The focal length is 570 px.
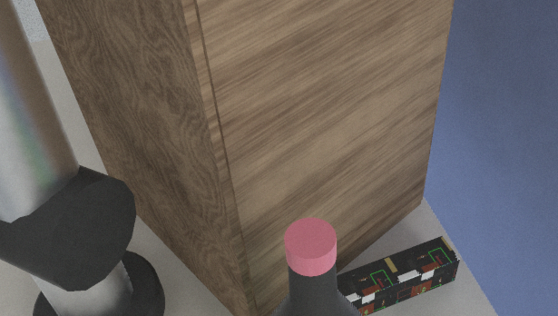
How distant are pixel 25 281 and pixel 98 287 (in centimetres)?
18.5

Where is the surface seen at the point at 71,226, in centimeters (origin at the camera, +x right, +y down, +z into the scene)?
(-17.1, 5.7, 46.8)

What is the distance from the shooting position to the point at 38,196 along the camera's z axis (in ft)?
1.503

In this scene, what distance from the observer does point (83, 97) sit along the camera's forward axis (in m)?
0.640

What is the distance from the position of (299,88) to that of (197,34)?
0.369 feet

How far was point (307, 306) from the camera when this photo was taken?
0.347 m

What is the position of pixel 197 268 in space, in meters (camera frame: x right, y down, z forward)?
(-0.093, 0.126, 0.645)

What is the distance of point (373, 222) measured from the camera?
655 millimetres

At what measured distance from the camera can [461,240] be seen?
94.0cm

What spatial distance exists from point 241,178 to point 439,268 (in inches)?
10.96

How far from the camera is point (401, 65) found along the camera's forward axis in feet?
1.721

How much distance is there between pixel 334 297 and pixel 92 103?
39.0 cm

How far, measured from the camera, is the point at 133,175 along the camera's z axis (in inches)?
25.50

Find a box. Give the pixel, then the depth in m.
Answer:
[399, 276], 0.600 m

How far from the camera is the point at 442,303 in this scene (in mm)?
620
